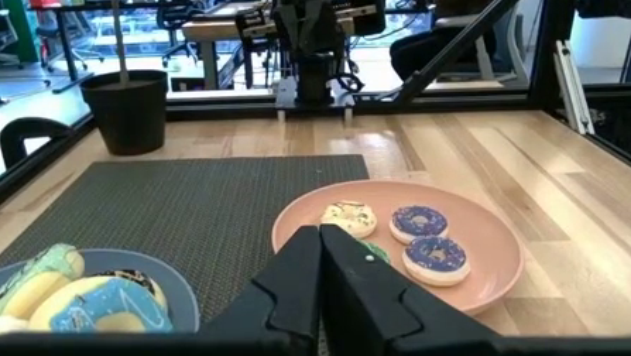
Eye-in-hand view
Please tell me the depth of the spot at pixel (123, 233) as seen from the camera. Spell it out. forty centimetres
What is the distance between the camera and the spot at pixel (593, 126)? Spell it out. sixty-four centimetres
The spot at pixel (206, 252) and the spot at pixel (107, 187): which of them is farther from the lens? the spot at pixel (107, 187)
